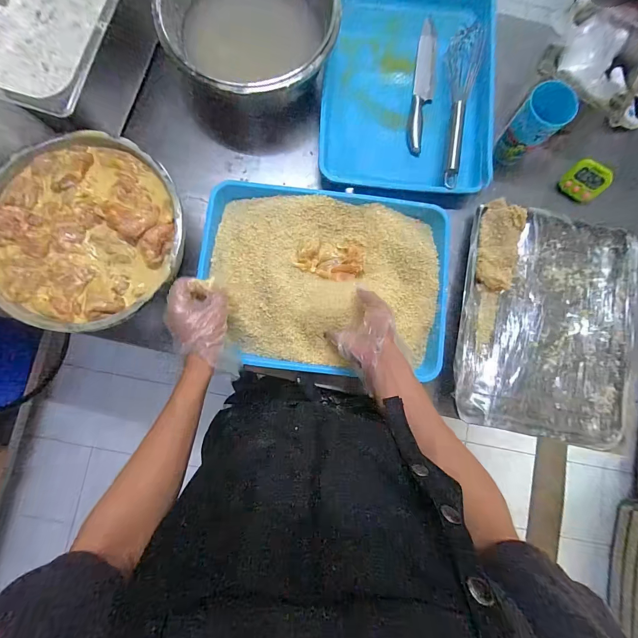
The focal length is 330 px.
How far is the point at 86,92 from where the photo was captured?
1.798 ft

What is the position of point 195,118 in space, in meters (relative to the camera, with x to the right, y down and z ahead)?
(-0.228, -0.370, 0.607)

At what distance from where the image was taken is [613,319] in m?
0.552

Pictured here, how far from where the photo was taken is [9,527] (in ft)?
4.150

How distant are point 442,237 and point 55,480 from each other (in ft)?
5.696

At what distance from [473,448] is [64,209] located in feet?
4.937

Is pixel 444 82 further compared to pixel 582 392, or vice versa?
pixel 444 82

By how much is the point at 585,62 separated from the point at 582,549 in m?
1.636

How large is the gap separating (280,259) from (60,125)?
41.5cm

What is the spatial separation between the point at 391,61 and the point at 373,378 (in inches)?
23.89

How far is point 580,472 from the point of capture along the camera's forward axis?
4.278 ft

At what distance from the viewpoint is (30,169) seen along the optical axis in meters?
0.479

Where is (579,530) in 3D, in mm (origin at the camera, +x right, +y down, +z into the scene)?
(1034, 838, 1300)

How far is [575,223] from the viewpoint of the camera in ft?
1.851

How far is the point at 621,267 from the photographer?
555mm

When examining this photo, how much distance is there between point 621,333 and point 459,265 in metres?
0.276

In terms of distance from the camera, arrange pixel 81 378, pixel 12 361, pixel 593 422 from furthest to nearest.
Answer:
pixel 81 378 → pixel 12 361 → pixel 593 422

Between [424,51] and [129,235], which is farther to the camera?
[424,51]

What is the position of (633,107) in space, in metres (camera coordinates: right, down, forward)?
(0.582, -0.391, 0.604)

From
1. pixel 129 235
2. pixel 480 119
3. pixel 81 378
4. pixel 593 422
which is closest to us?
pixel 129 235

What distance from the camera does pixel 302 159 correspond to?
2.003ft

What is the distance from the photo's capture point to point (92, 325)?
0.442 m
